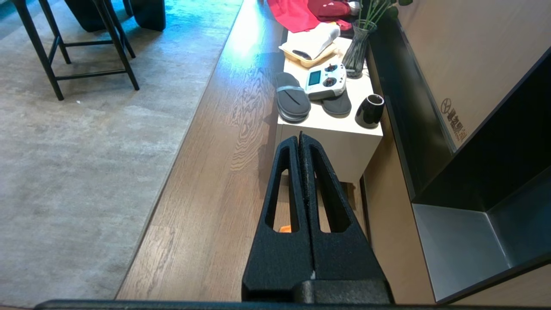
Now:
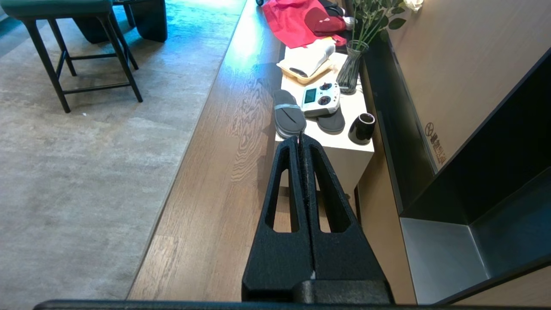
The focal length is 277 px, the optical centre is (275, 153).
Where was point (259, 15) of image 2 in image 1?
[260, 4]
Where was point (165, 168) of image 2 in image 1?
[162, 156]
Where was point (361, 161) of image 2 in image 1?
[369, 146]
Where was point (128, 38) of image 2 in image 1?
[125, 26]
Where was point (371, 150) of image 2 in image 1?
[379, 133]
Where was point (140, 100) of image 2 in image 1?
[137, 89]
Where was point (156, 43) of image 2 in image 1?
[154, 32]
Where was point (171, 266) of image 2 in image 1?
[166, 258]
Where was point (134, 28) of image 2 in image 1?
[132, 17]
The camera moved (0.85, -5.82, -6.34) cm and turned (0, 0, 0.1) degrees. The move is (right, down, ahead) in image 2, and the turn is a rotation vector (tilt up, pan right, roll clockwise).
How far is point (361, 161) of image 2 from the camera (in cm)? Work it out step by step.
Match in image 1: (369, 146)
Lens distortion: small
Without the rotation = (369, 146) rotated by (0, 0, -0.1) degrees = (369, 146)
Shift in y = 146 - 161 = -15 px
Pixels from centre = 146 - 153 = -7 px
Depth = (focal length * move down - pixels from centre * move ahead) / shift = (277 * (-5.82) - (-7) * (-6.34)) / (-15) = (-1612.14 - 44.38) / (-15) = -1656.52 / (-15) = 110.4 cm
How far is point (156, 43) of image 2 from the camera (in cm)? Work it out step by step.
Match in image 1: (154, 32)
Lens distortion: small
Without the rotation = (154, 32) rotated by (0, 0, -0.1) degrees = (154, 32)
Shift in y = 32 - 43 = -11 px
Pixels from centre = 32 - 153 = -121 px
Depth = (focal length * move down - pixels from centre * move ahead) / shift = (277 * (-5.82) - (-121) * (-6.34)) / (-11) = (-1612.14 - 767.14) / (-11) = -2379.28 / (-11) = 216.3 cm
